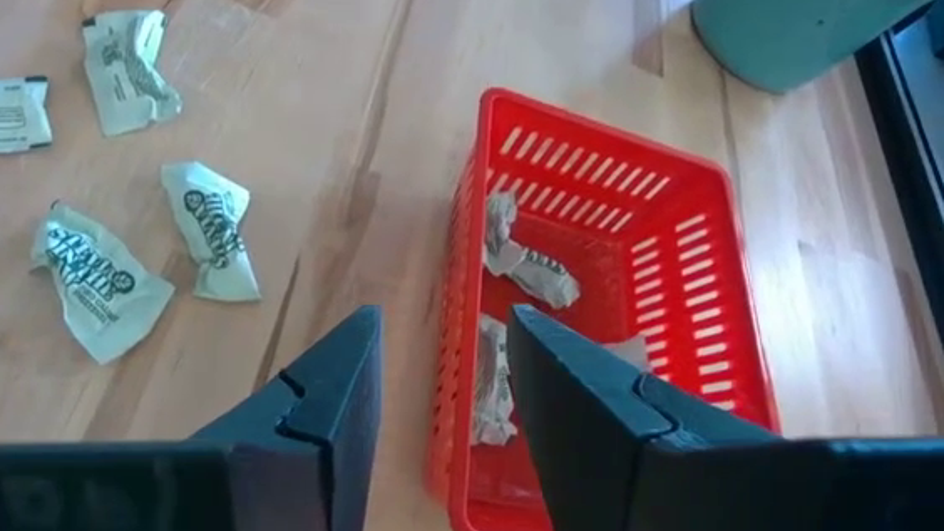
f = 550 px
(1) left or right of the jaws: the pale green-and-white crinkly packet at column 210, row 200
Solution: From what I can see, left.
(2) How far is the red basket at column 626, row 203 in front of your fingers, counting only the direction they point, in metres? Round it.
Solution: 0.14 m in the pointing direction.
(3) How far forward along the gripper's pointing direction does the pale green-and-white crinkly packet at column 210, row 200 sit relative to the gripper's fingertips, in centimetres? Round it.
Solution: Something like 9 cm.
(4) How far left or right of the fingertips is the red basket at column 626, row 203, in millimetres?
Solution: 87 mm to the right, roughly.
